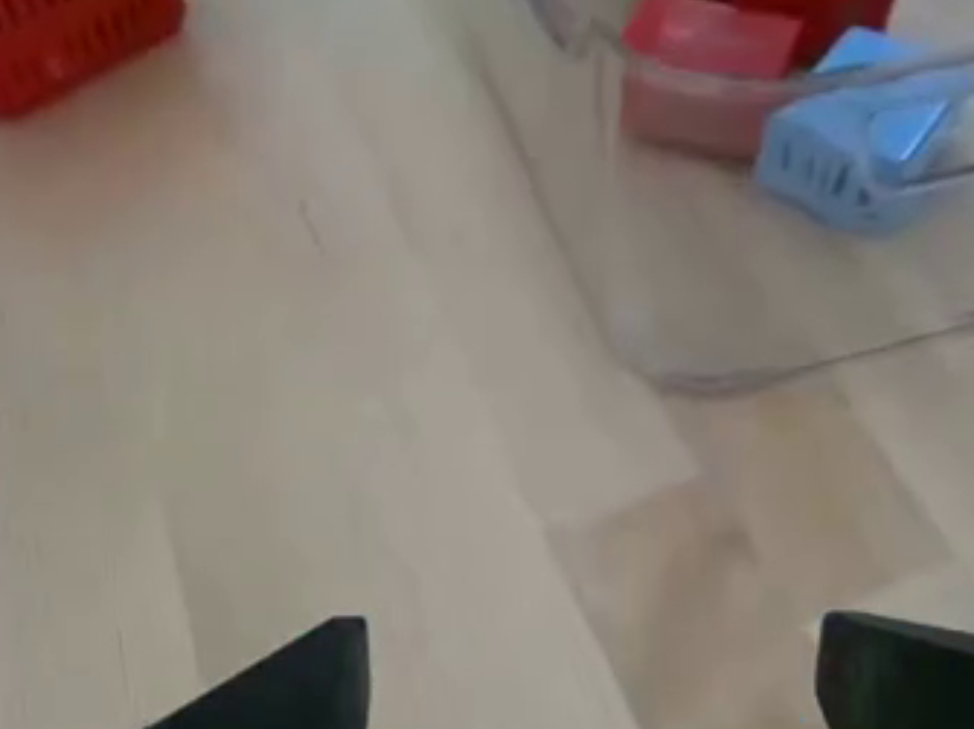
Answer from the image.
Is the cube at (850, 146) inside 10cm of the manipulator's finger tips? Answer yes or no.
no

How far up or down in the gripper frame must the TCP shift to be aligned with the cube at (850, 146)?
5.6cm up

